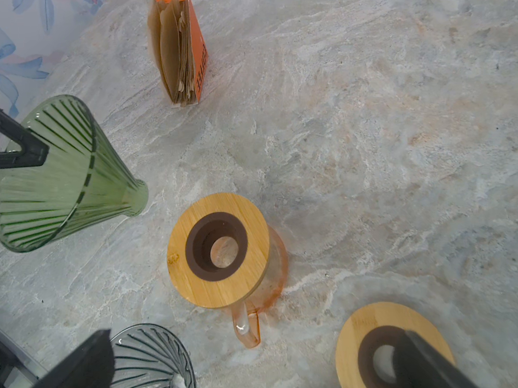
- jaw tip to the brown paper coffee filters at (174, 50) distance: 44.5 cm
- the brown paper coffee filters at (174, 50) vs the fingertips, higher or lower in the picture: higher
